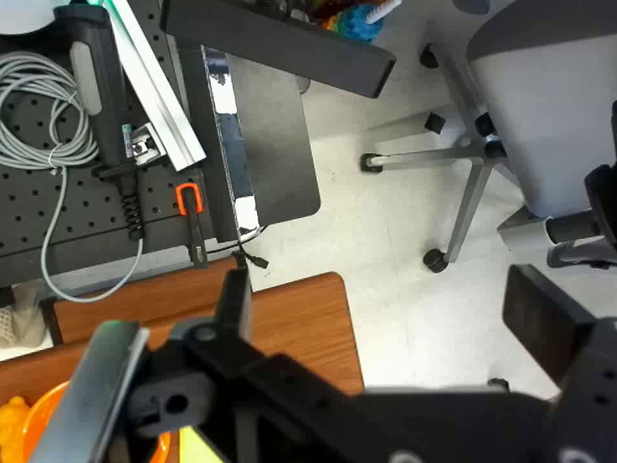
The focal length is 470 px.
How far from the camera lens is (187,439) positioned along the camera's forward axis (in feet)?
1.90

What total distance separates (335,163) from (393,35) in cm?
41.6

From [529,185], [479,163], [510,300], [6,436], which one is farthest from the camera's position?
[479,163]

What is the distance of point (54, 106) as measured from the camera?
1.766ft

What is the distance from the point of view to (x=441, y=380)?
4.850ft

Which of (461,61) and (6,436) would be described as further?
(461,61)

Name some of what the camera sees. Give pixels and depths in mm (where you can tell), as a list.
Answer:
- bowl (42, 415)
- black pegboard bench (43, 218): 548 mm

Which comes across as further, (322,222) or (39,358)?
(322,222)

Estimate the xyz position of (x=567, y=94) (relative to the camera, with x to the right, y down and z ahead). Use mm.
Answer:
(498, -264, 919)

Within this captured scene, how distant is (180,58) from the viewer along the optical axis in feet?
1.90

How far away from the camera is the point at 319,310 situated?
62.0 cm

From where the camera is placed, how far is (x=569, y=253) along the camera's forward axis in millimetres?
902

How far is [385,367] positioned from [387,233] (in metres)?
0.41

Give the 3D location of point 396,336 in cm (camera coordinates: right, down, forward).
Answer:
(26.8, 32.0, 143.5)

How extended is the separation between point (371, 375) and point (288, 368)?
1.40 metres

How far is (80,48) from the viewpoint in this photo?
48.4 cm

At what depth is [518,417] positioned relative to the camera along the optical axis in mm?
90

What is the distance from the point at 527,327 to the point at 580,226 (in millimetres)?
752
